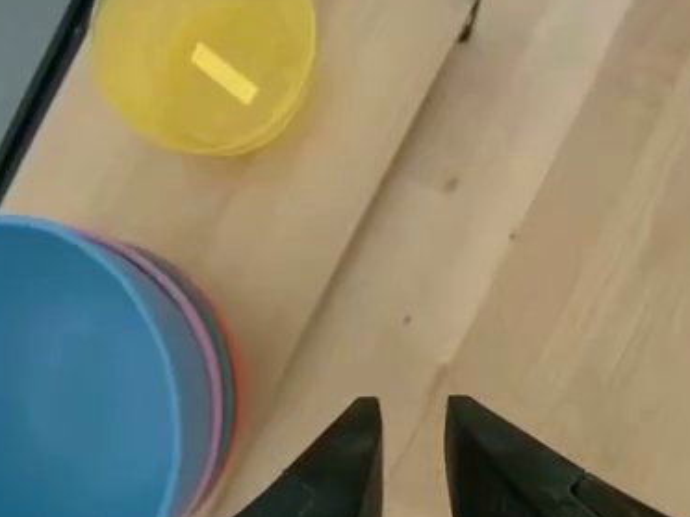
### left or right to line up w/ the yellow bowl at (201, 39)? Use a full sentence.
Relative to my fingers, the yellow bowl at (201, 39) is on my left.

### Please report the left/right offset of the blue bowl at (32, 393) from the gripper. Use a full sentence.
The lateral move that lines the hand up with the blue bowl at (32, 393) is 16.9 centimetres left.

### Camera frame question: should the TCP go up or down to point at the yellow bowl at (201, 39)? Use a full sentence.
As shown by the wrist cam, the gripper reaches the yellow bowl at (201, 39) in aim by moving up.

